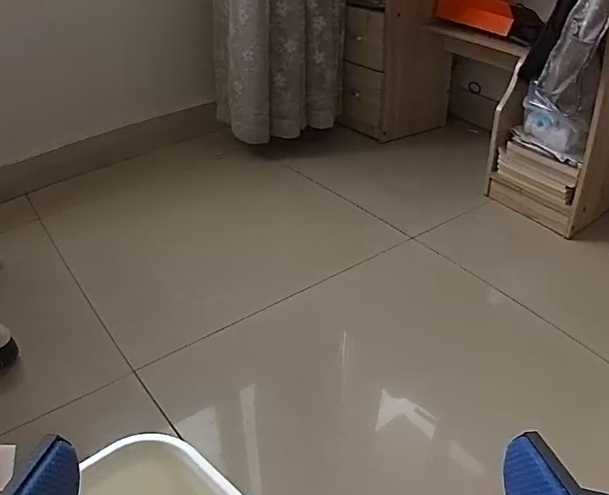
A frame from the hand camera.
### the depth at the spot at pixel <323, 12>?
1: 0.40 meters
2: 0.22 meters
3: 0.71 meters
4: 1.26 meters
4

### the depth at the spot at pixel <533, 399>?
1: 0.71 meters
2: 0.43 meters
1

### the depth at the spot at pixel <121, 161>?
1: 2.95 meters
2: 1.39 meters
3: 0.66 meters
2

